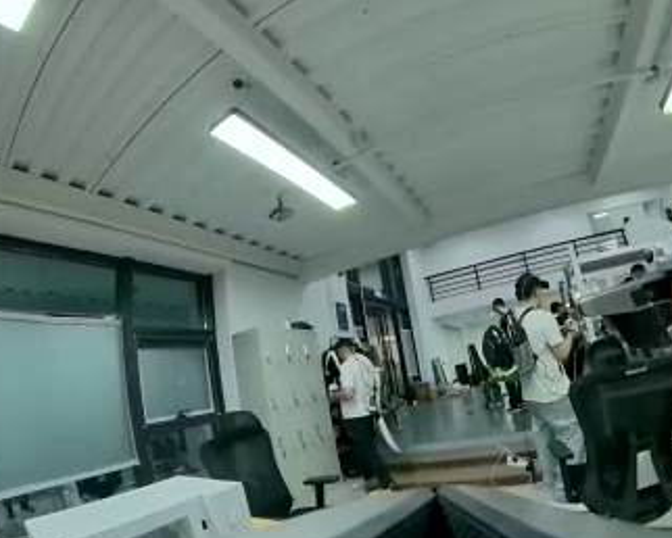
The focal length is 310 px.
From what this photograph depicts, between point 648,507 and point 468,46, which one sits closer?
point 648,507

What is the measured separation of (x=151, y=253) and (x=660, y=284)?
3.60 meters

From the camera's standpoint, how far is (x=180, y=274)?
11.964 ft

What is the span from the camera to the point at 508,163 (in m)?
2.75

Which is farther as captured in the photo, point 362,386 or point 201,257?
point 201,257

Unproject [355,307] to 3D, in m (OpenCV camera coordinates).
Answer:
(0.286, 0.577, 4.776)

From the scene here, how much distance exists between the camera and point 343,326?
4714mm

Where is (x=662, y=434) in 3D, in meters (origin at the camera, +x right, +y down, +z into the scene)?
(1.291, 0.641, 0.693)

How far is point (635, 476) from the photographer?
0.69 meters

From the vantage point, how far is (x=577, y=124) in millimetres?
2132

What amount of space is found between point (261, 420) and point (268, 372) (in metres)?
0.48

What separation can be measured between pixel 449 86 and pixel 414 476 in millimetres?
3528

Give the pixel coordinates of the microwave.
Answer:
(113, 524)

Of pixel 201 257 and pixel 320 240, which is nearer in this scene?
pixel 201 257

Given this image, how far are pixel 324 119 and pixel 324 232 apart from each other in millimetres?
2058

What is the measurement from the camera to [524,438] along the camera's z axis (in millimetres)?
2416

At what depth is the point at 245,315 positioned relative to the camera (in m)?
3.69

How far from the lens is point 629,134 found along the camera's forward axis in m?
2.07
